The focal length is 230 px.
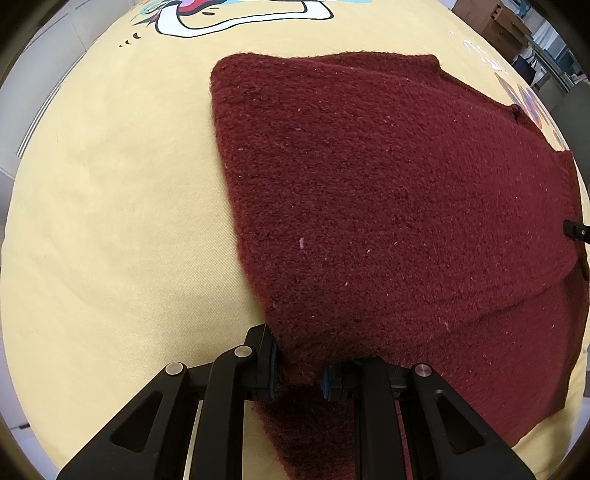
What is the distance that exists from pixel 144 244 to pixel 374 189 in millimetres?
115

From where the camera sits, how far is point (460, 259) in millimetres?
99

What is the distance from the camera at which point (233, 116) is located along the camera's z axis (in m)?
0.09

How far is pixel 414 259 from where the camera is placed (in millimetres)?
94

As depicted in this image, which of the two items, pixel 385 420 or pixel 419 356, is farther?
pixel 419 356

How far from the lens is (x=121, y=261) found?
0.09 metres

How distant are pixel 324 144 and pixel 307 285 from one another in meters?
0.06

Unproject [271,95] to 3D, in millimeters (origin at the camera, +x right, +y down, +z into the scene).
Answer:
(-13, -77, 95)

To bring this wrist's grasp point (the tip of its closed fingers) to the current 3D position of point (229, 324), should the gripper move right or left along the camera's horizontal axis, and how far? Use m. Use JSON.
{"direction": "left", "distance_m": 0.030}

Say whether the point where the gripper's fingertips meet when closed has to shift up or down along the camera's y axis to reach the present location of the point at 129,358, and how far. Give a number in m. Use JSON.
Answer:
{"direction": "down", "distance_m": 0.025}

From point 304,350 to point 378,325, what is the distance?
3.2cm

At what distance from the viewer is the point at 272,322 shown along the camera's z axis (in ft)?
0.27

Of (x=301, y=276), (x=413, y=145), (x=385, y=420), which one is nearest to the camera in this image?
(x=385, y=420)

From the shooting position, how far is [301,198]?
0.296 feet

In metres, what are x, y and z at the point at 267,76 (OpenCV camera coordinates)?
(-0.017, -0.092, 0.096)

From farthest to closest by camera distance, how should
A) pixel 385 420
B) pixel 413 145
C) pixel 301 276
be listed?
pixel 413 145
pixel 301 276
pixel 385 420

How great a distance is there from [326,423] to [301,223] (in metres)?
0.09

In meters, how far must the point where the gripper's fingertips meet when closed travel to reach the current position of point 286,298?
0.05

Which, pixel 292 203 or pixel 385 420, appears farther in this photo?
pixel 292 203

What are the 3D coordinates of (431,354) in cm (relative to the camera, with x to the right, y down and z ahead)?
(6.6, 5.2, 8.9)

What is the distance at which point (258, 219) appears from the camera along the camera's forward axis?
3.43 inches

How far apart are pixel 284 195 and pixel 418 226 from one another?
64mm

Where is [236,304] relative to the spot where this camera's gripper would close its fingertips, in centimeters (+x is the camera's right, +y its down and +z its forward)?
(-2.6, -1.1, -3.7)

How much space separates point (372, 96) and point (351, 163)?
0.05m

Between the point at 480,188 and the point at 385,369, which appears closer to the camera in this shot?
the point at 385,369

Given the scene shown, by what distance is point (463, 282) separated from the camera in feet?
0.32

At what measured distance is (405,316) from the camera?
0.09m
